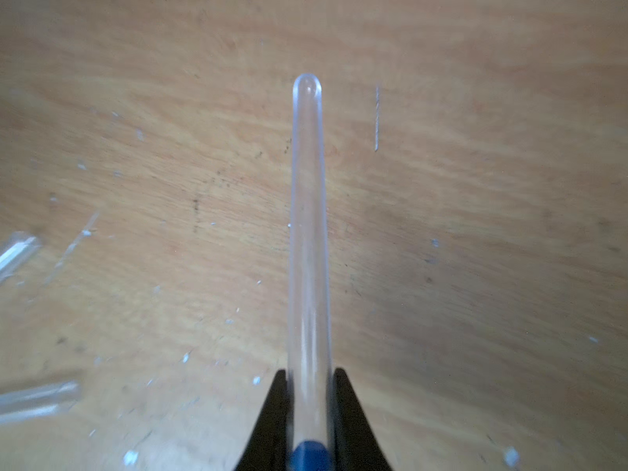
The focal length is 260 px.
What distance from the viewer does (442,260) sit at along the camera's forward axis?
0.16 metres

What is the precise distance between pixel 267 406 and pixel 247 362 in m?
0.09

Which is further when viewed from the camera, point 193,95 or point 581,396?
point 193,95

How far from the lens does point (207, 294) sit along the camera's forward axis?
0.17 m

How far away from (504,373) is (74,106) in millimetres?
355

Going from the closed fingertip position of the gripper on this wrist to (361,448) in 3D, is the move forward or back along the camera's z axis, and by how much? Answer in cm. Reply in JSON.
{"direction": "back", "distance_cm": 3.3}

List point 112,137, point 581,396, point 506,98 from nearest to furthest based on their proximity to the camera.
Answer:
point 581,396
point 506,98
point 112,137

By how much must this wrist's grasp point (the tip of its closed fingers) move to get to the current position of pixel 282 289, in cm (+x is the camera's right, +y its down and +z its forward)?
(-1.7, -1.9, 6.7)

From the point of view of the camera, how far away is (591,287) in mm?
150

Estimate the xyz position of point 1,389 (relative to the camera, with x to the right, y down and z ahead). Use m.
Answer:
(-0.200, 0.092, 0.163)

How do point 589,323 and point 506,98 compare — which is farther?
point 506,98

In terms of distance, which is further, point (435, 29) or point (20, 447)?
point (435, 29)

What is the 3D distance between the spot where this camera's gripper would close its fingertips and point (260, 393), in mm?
71

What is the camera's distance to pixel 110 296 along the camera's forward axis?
17.2 cm

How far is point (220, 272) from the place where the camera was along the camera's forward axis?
0.17 metres

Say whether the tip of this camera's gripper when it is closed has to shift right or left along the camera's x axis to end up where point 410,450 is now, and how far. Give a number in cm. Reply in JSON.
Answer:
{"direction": "right", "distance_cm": 5.2}

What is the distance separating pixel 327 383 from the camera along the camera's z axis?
8.8 centimetres

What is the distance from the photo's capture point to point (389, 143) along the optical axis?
0.595ft

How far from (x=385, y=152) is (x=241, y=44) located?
149mm

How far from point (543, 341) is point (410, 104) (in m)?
0.15

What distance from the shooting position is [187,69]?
214 mm

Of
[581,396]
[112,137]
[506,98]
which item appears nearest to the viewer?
[581,396]

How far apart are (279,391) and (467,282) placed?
0.412 feet

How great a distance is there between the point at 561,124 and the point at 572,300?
0.343 feet

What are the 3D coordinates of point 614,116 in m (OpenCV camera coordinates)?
(0.190, -0.070, 0.173)

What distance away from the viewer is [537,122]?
0.18m

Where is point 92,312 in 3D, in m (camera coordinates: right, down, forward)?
(-0.148, 0.048, 0.170)
